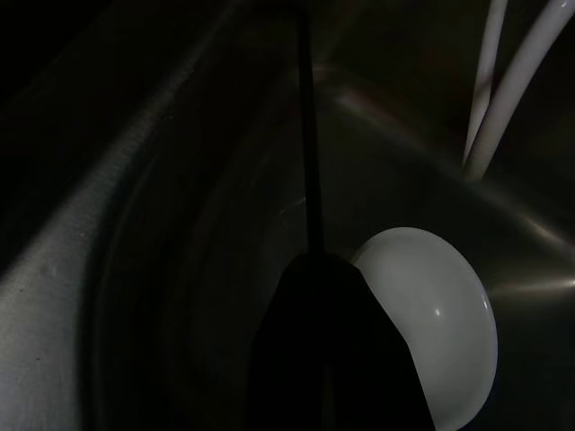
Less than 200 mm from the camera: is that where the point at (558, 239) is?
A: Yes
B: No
B: No
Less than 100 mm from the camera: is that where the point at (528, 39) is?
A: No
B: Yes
A: No
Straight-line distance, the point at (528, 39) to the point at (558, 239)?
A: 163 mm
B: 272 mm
B: 272 mm
